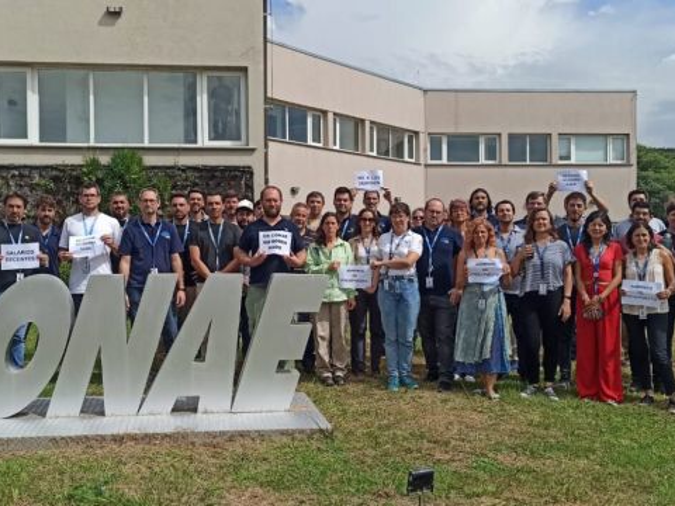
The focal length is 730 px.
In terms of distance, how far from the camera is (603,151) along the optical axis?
27318mm

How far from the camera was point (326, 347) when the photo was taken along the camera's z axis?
721 cm

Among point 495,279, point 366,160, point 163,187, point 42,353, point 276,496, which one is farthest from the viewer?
point 366,160

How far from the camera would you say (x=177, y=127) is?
14.7 meters

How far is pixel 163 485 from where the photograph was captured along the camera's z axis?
4335 mm

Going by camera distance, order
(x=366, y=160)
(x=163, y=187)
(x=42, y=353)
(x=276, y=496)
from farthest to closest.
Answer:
(x=366, y=160)
(x=163, y=187)
(x=42, y=353)
(x=276, y=496)

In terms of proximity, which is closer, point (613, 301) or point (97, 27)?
point (613, 301)

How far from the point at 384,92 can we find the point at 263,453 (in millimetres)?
20038

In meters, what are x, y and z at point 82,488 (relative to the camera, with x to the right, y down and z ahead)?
(-1.49, 1.38, 4.21)

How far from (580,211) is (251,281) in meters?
3.44

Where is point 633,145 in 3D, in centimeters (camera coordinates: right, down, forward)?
(1068, -390, 2732)

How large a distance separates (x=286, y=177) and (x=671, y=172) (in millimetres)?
54891

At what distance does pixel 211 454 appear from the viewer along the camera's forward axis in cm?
495

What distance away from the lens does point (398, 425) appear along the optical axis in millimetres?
5794

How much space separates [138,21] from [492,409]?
37.5ft

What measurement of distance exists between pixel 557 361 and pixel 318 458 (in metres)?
3.36

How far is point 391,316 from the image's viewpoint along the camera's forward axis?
23.0ft

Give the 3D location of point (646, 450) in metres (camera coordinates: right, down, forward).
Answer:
(2.15, 1.38, 5.27)

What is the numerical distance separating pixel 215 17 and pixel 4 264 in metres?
9.77

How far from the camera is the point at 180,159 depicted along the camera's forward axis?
14.6 m

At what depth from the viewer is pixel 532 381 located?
711cm

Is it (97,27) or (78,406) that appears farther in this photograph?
(97,27)

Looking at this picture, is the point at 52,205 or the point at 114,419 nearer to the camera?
the point at 114,419
